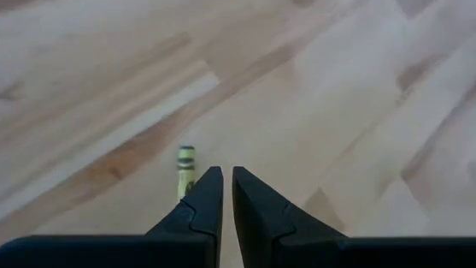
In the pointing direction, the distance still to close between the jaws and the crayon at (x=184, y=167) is 4.5 cm.
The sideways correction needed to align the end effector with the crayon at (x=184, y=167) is 2.2 cm to the left.
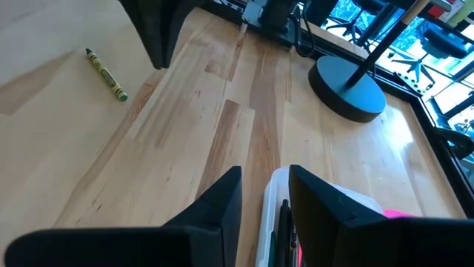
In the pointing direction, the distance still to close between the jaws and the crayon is 18.6 cm.
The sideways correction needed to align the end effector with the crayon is 16.6 cm to the left.
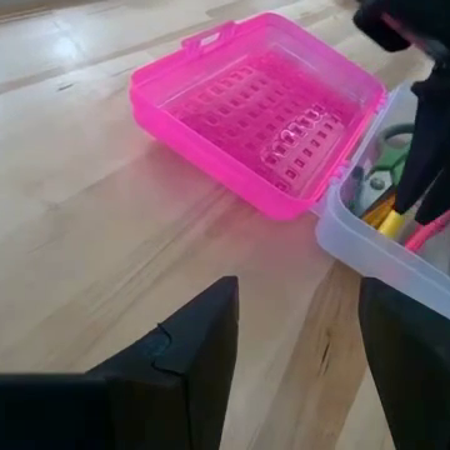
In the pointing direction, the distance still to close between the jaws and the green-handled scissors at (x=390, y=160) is 23.0 cm.
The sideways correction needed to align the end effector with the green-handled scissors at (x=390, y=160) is 8.8 cm to the right.
